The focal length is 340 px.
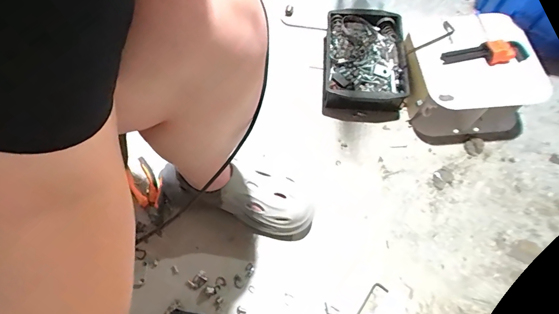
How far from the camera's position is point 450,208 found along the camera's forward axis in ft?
2.222

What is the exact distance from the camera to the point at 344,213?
667mm

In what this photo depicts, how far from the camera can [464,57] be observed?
2.272 ft

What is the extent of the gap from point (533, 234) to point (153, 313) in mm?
725

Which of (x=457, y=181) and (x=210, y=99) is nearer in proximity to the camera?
(x=210, y=99)

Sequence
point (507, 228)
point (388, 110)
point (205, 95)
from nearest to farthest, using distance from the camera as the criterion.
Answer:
point (205, 95) < point (507, 228) < point (388, 110)

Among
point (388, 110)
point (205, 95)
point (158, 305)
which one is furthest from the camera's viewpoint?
point (388, 110)

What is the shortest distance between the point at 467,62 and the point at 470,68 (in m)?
0.015

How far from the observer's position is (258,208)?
1.978 feet

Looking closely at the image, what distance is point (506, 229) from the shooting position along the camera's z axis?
662 millimetres

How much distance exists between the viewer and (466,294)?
0.611m

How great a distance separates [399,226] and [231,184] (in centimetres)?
33.9

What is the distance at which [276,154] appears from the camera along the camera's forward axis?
73.2cm

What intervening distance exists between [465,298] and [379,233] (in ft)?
0.596

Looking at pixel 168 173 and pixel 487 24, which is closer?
pixel 168 173

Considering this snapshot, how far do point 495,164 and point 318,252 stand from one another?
0.423 m

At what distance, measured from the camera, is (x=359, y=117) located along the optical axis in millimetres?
769

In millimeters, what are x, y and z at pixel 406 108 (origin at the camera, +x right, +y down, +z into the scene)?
(287, -109, 771)

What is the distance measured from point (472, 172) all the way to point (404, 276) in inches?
10.62

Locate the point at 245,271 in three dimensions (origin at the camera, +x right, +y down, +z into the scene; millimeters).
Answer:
(-63, 212, 627)

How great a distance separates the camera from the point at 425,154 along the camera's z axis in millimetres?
728

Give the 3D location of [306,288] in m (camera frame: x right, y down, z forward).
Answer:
(0.048, 0.239, 0.615)

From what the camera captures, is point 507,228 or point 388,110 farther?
point 388,110
